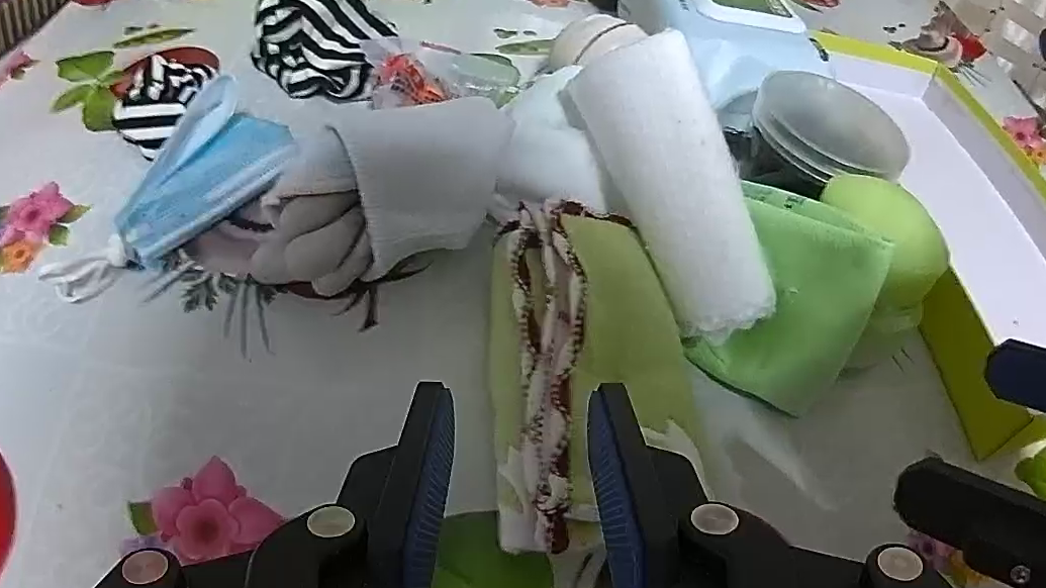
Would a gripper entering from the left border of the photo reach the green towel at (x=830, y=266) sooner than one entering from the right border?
no

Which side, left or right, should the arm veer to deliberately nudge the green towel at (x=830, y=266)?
right

